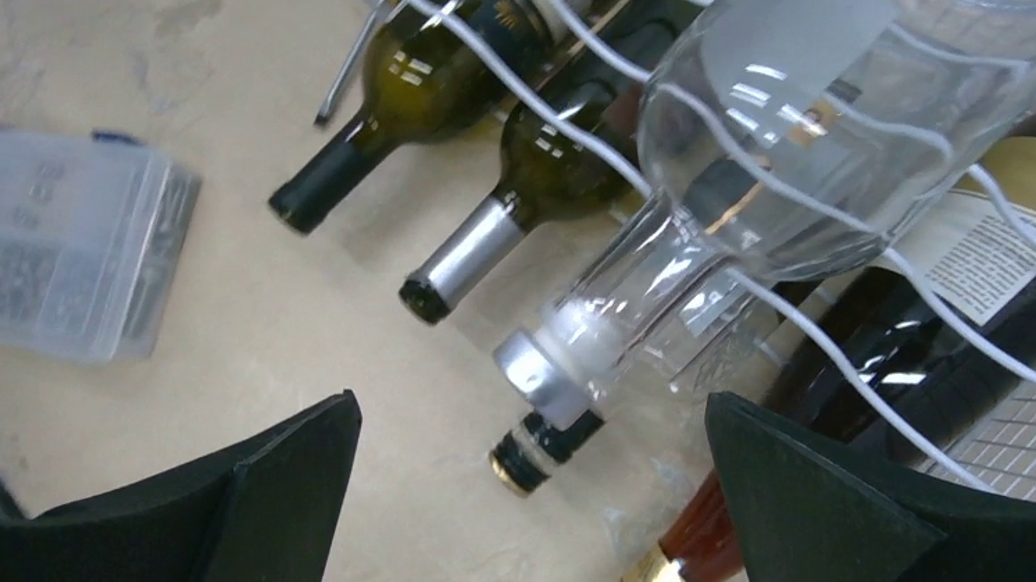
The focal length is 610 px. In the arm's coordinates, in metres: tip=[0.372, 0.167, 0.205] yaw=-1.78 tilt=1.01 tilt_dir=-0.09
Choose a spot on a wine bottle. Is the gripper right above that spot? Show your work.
Wine bottle: pixel (433, 89)
Going straight down, the gripper lands at: (551, 406)
Gap right in the image ~ -0.076 m
Gap up in the image ~ 0.165 m
Image right, in the arm's axes = (cos(yaw), sin(yaw)) = (cos(-1.78), sin(-1.78)) = (-0.208, -0.978)
Image up, in the arm's axes = (-sin(yaw), cos(yaw)) = (0.978, -0.208)
Move = gap right * image right + gap up * image up = -0.076 * (-0.208, -0.978) + 0.165 * (0.978, -0.208) = (0.177, 0.040) m
Target = tip + move = (0.372, 0.167) + (0.177, 0.040) = (0.549, 0.207) m
Distance to move = sqrt(0.177**2 + 0.040**2) = 0.181 m
Lined up (within 0.02 m)? 0.181 >= 0.02, so no
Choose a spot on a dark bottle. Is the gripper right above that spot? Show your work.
Dark bottle: pixel (1022, 300)
Going straight down, the gripper lands at: (551, 406)
Gap right in the image ~ 0.172 m
Gap up in the image ~ 0.039 m
Image right, in the arm's axes = (cos(yaw), sin(yaw)) = (cos(-1.78), sin(-1.78)) = (-0.208, -0.978)
Image up, in the arm's axes = (-sin(yaw), cos(yaw)) = (0.978, -0.208)
Move = gap right * image right + gap up * image up = 0.172 * (-0.208, -0.978) + 0.039 * (0.978, -0.208) = (0.002, -0.176) m
Target = tip + move = (0.372, 0.167) + (0.002, -0.176) = (0.374, -0.009) m
Distance to move = sqrt(0.002**2 + (-0.176)**2) = 0.176 m
Lined up (within 0.02 m)? 0.176 >= 0.02, so no
